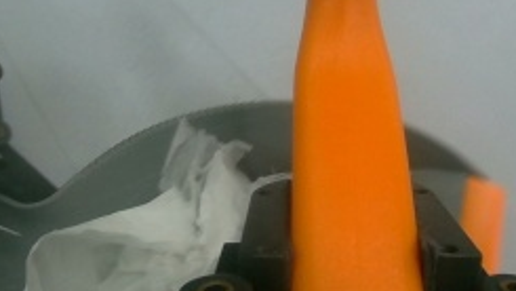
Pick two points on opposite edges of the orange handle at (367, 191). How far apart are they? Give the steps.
Physical size ≈ 2.3 cm
Opposite edges: (293, 191), (411, 191)
Size in pixels = 411 - 293 = 118 px
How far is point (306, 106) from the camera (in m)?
0.098
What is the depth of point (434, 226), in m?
0.085
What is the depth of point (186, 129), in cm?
17.0
